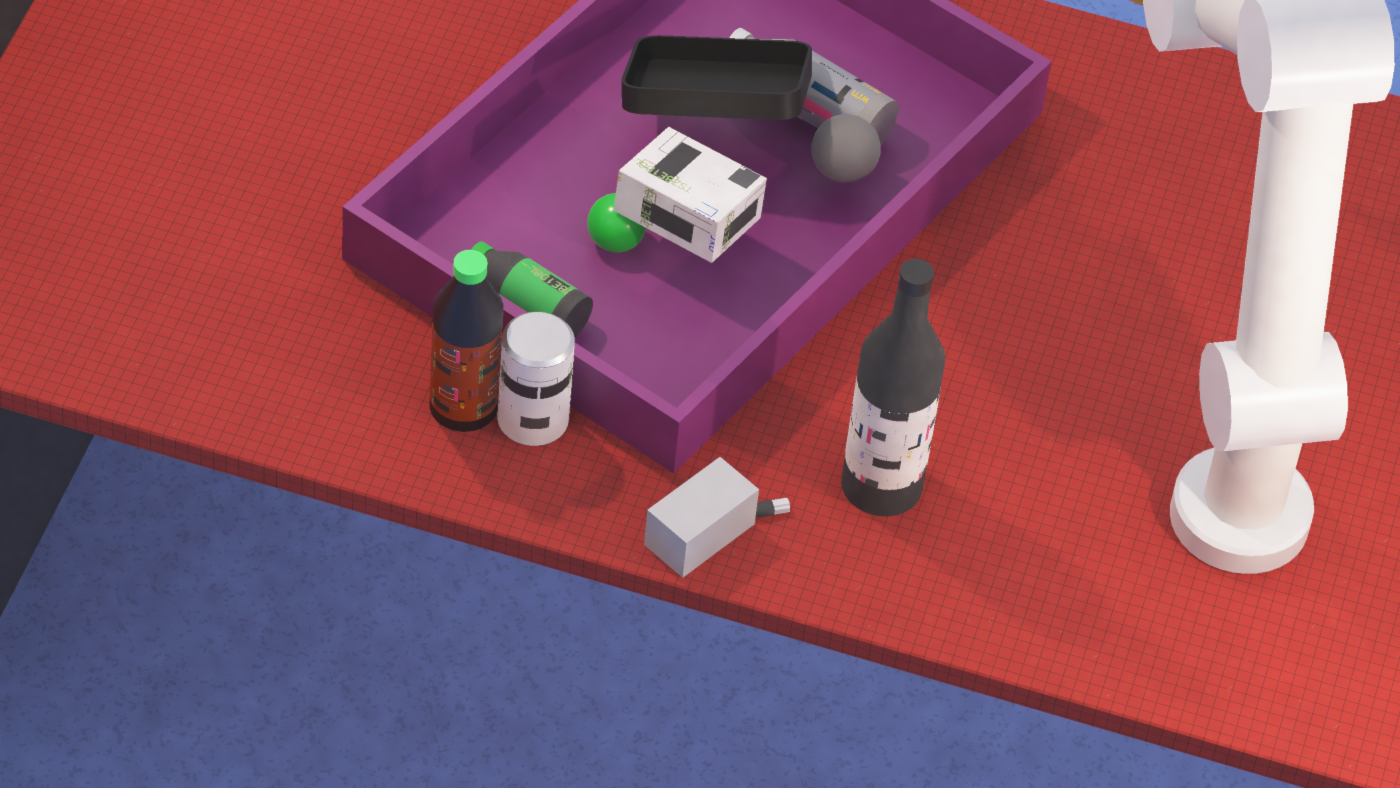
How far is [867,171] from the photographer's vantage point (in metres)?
4.39

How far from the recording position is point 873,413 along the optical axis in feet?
13.42

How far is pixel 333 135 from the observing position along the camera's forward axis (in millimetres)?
4446

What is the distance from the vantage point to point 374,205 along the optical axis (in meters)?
4.32

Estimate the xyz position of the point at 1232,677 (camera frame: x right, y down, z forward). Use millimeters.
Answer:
(479, 255, 4107)

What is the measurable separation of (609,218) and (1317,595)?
75.6cm

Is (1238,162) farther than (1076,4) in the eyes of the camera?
No

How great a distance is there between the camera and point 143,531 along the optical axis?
512.4cm

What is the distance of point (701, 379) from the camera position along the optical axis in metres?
4.28

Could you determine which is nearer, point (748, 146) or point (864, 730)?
point (748, 146)

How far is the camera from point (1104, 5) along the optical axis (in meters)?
5.76

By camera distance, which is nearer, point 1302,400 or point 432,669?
point 1302,400

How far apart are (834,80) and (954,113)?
14.3 cm

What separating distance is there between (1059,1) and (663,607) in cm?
109.6

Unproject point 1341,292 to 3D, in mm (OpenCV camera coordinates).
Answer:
(620, -98, 4410)

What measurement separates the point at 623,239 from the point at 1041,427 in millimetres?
435

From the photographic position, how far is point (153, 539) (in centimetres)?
511.8

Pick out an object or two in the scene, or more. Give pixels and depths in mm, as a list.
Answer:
- ball (846,148): 4372 mm
- plug (772,507): 4179 mm
